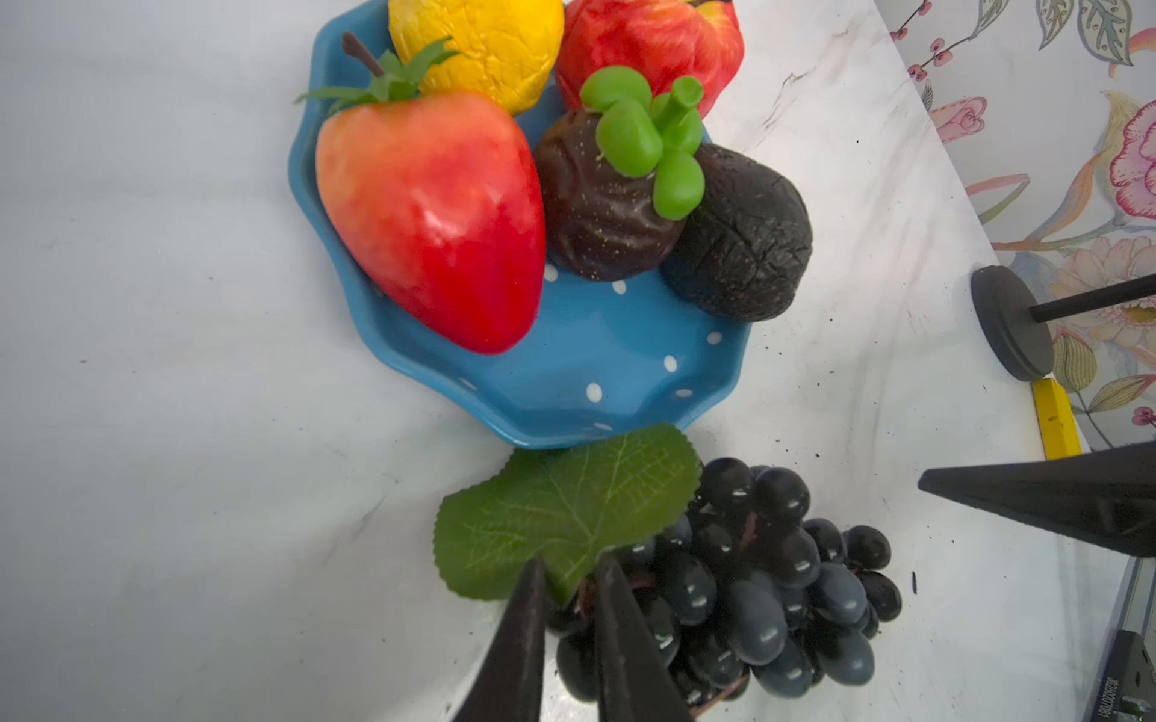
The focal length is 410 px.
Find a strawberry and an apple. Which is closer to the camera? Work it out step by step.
Strawberry: at (427, 176), depth ~ 9.5 cm
Apple: at (672, 38), depth ~ 13.7 cm
Depths: 9.5 < 13.7
Closer: strawberry
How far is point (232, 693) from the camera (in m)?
0.099
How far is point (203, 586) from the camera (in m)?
0.102
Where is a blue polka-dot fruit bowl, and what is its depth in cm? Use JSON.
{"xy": [624, 359], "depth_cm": 17.0}
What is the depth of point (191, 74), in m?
0.131
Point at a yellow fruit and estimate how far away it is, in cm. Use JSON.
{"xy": [507, 33], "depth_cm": 12.7}
